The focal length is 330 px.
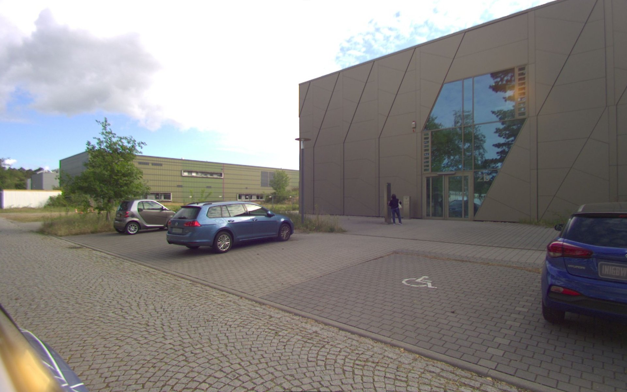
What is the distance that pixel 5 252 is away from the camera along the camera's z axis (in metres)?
10.0

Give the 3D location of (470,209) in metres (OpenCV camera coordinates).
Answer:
(8.44, 0.73, 16.94)

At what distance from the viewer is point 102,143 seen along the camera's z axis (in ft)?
57.7

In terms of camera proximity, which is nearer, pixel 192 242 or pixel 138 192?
pixel 192 242

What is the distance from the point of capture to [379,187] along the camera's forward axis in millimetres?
20556

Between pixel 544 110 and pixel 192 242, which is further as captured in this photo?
pixel 544 110

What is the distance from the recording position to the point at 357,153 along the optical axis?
2160 centimetres

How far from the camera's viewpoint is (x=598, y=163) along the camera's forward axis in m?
13.7

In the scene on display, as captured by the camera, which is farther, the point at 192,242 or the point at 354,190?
the point at 354,190

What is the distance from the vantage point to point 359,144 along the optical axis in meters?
21.5

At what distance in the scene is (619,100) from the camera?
43.4 ft

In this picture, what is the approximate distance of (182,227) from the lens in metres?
9.16

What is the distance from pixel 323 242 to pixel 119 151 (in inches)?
514

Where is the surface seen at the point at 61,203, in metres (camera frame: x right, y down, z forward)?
(-33.99, 1.10, 44.80)

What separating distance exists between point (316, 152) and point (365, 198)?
5.39m

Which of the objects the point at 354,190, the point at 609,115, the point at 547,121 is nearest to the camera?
the point at 609,115

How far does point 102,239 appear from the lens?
13.6 m

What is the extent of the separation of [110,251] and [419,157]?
51.6ft

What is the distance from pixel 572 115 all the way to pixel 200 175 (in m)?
74.1

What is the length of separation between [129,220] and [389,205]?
1220 centimetres

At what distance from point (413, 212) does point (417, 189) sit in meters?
1.35

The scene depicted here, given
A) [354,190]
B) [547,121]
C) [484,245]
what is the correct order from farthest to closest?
[354,190] → [547,121] → [484,245]

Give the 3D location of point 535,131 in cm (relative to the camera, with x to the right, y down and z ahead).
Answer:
(1053, -286, 1513)
